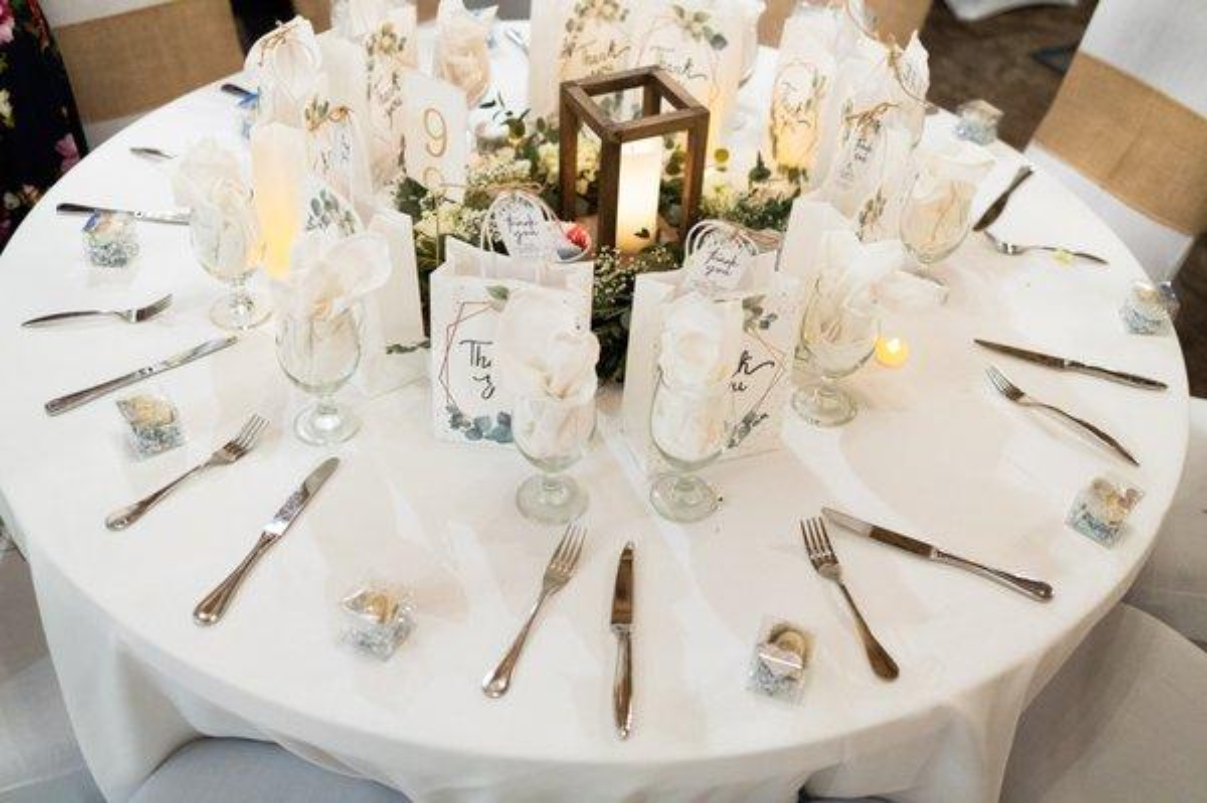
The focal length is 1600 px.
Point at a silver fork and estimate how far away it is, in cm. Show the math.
Pixel: (548, 590)
Edges: (489, 695), (582, 526)
Apparent span = √((582 − 489)² + (695 − 526)²) = 193 px
Actual span ≈ 18.7 cm
Distance = focal length × actual span ÷ apparent span = 1600 × 18.7 ÷ 193 = 155.0 cm
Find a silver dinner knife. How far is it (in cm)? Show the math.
Pixel: (940, 554)
Edges: (821, 512), (1051, 594)
Apparent span = √((1051 − 821)² + (594 − 512)²) = 244 px
Actual span ≈ 23.9 cm
Distance = focal length × actual span ÷ apparent span = 1600 × 23.9 ÷ 244 = 156.7 cm
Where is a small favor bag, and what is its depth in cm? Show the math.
Pixel: (757, 351)
Edges: (656, 471), (743, 232)
Apparent span = √((743 − 656)² + (471 − 232)²) = 254 px
Actual span ≈ 25.8 cm
Distance = focal length × actual span ÷ apparent span = 1600 × 25.8 ÷ 254 = 162.5 cm
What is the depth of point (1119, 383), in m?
1.822
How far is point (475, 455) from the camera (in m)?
1.673
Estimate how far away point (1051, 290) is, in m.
1.971
